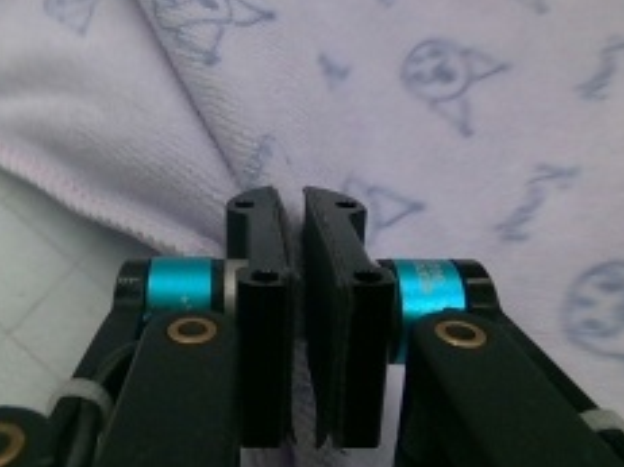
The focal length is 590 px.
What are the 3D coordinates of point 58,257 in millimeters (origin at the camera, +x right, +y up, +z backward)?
(-54, -5, -119)

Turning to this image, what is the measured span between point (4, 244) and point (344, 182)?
0.076 meters

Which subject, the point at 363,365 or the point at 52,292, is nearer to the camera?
the point at 363,365

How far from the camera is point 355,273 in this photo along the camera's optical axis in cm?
8.2

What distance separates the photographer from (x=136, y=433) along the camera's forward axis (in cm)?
5.4

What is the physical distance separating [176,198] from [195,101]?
0.081ft

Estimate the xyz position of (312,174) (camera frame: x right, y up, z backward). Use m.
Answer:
(0.000, 0.013, -0.125)

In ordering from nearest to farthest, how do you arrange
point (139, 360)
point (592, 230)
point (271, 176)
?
1. point (139, 360)
2. point (271, 176)
3. point (592, 230)

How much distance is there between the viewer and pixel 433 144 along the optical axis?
151 millimetres

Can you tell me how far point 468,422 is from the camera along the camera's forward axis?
6.1cm

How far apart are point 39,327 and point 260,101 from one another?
0.066 m

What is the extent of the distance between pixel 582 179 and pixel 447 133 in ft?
0.110

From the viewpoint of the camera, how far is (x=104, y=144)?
0.109 metres

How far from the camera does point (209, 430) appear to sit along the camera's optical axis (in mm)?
56

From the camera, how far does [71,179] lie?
111mm

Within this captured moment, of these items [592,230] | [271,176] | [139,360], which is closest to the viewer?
[139,360]

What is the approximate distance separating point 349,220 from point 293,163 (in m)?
0.030

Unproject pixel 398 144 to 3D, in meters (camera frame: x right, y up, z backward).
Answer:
(0.021, 0.022, -0.148)

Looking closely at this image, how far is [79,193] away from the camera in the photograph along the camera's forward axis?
10.8cm

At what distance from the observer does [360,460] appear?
92 millimetres

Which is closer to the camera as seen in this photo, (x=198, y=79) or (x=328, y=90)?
(x=198, y=79)

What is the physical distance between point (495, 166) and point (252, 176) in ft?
0.219

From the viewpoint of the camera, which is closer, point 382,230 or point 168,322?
point 168,322
